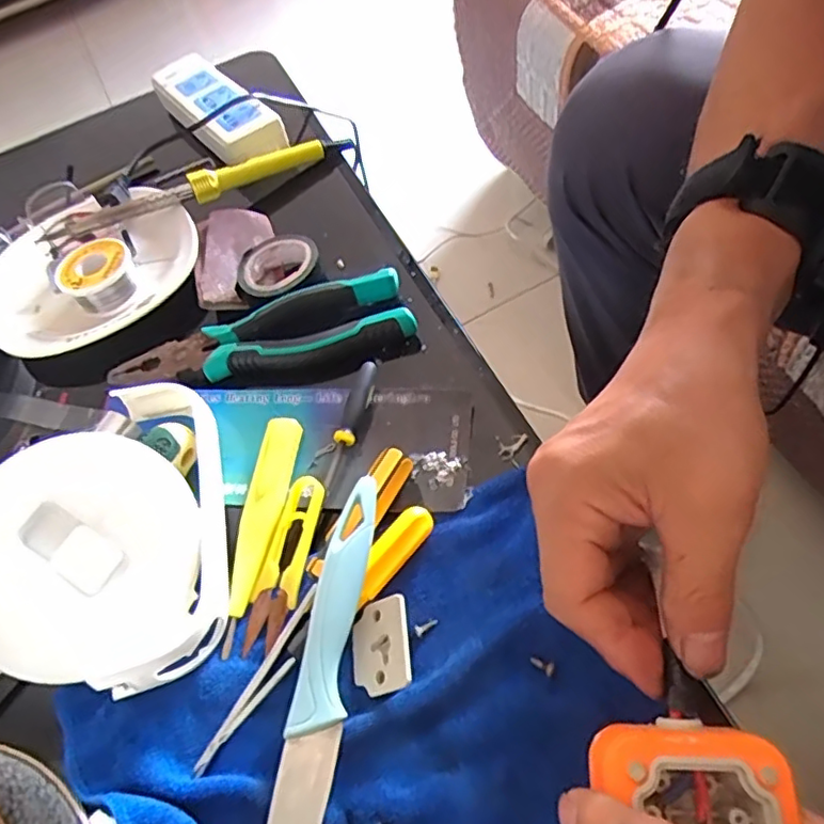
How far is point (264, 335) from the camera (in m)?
0.402
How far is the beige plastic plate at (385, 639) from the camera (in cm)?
29.0
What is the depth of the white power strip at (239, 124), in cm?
58.2
